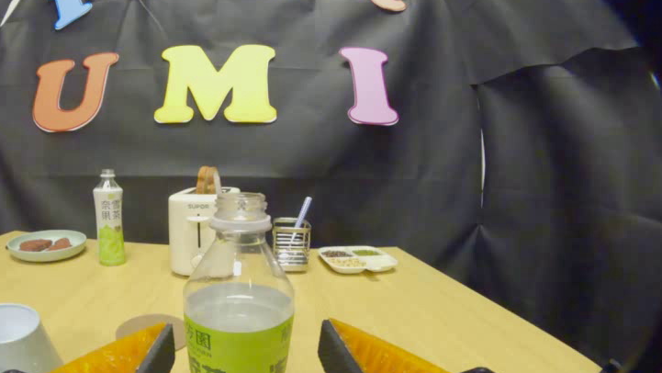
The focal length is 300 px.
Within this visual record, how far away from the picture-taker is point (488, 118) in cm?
88.6

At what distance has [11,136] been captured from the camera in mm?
494

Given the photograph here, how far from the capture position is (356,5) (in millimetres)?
854

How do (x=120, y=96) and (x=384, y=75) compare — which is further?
(x=384, y=75)

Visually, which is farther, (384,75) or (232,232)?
(384,75)

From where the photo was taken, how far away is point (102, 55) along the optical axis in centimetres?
60.9

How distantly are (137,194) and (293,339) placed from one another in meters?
0.610

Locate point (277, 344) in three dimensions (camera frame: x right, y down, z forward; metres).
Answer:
(-0.022, 0.091, 0.128)

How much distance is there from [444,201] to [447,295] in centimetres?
50.7

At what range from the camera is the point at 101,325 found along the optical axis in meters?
0.230

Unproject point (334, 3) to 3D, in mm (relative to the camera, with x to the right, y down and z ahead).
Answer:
(70, -724, 837)

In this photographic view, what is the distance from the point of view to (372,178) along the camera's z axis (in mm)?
834

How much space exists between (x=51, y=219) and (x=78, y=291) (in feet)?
1.636

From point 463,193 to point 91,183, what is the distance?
111.1 centimetres

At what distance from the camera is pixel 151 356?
0.085m

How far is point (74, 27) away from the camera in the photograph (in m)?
0.565

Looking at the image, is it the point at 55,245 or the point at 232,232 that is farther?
the point at 55,245
